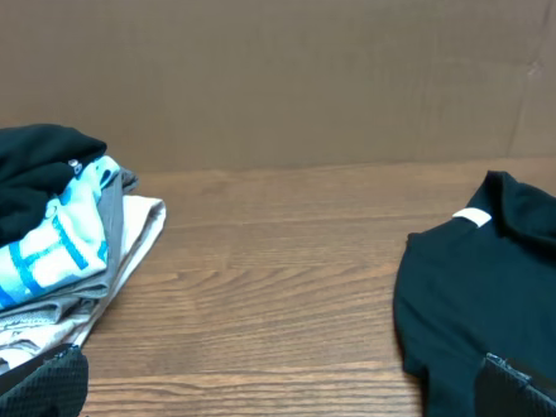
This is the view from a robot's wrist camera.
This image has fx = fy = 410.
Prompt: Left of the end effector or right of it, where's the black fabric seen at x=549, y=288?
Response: Easy: right.

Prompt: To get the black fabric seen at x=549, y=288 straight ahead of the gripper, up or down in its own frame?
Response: The gripper should go down.

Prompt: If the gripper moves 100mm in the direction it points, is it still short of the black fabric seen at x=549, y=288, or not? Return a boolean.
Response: true

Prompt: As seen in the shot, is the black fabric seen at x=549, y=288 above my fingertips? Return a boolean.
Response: True.

